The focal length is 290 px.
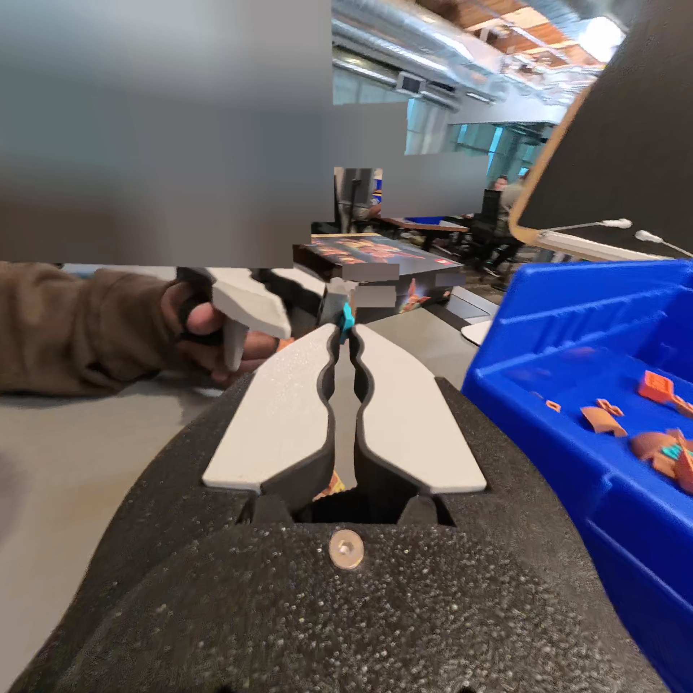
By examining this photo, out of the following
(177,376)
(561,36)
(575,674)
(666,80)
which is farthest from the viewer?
(561,36)

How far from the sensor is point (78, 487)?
0.644ft

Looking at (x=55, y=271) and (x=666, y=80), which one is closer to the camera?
(x=55, y=271)

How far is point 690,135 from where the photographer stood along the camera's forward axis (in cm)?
34.6

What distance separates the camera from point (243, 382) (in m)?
0.091

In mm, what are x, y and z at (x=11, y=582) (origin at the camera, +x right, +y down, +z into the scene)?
(-175, 123, 151)

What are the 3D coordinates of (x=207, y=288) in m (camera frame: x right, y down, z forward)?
(-0.082, -0.034, 0.171)

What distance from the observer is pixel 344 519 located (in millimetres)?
199

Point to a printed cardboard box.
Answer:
(375, 255)

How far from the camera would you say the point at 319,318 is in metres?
0.145

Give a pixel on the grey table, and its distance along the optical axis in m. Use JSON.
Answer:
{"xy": [93, 449], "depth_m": 0.220}

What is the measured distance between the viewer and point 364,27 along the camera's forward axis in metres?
4.303

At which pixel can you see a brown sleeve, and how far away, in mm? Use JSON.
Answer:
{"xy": [74, 322], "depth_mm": 241}

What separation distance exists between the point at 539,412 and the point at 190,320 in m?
0.201

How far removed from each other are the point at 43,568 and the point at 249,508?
19.5 centimetres

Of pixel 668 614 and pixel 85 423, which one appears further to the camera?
pixel 85 423

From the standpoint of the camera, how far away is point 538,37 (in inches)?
167.78

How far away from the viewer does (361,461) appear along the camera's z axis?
73 mm

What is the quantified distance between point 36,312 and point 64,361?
4.3cm

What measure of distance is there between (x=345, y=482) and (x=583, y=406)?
18.6cm
